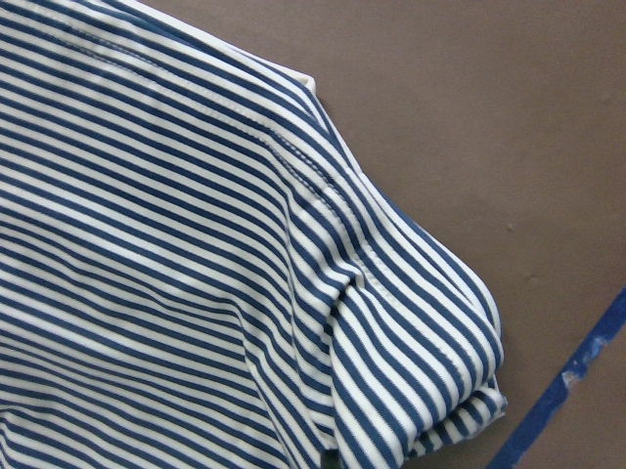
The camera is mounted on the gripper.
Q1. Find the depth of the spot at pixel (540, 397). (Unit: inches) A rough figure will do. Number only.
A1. 8

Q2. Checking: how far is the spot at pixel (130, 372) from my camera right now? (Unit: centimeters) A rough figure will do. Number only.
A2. 20

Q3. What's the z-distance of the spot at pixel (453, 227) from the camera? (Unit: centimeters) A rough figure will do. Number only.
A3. 20

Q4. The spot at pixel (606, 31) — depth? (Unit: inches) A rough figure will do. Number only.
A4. 7

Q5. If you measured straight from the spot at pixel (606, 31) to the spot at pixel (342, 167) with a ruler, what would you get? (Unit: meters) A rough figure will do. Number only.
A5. 0.13

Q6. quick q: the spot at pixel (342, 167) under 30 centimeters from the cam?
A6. Yes

